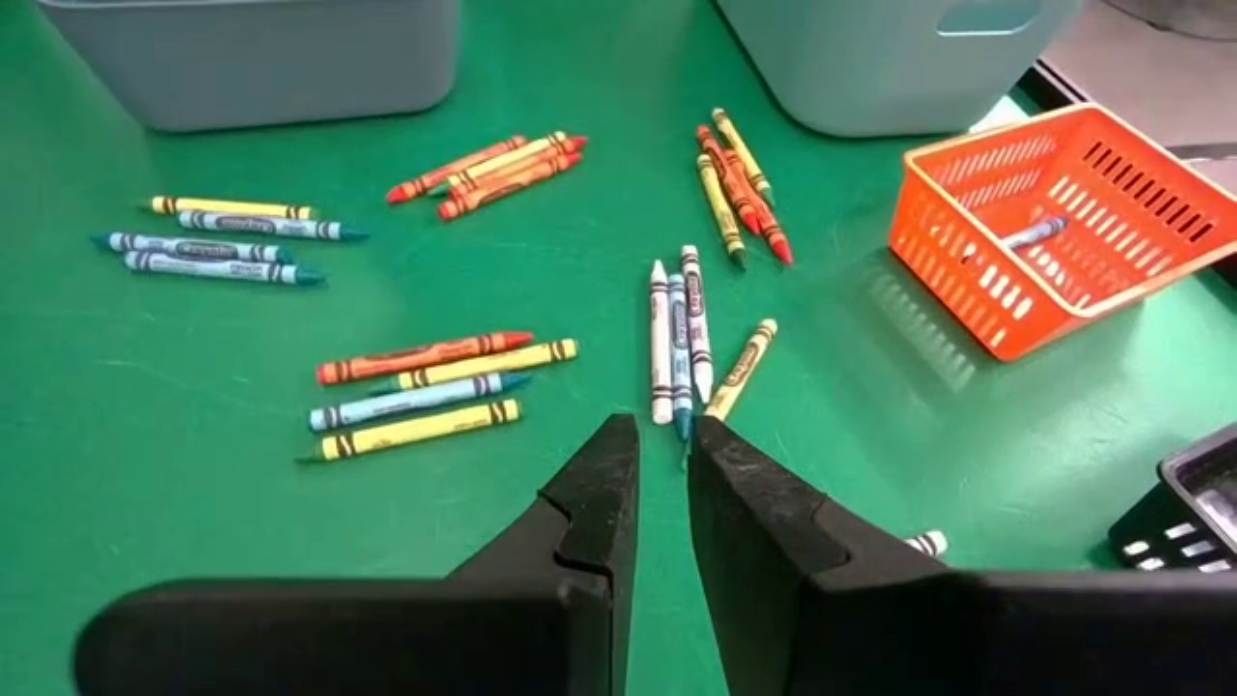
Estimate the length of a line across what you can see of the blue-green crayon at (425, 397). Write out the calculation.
Real span ≈ 9.1 cm
Edges: (309, 422), (528, 376)
Apparent span = √((528 − 309)² + (422 − 376)²) = 224 px
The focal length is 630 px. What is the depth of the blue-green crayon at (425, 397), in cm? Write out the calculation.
Distance = focal length × real span ÷ apparent span = 630 × 9.1 ÷ 224 = 25.6 cm
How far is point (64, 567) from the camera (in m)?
0.218
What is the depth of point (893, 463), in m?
0.274
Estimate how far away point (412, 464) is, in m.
0.252
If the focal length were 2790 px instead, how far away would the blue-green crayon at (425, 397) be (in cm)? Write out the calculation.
Distance = focal length × real span ÷ apparent span = 2790 × 9.1 ÷ 224 = 113.3 cm
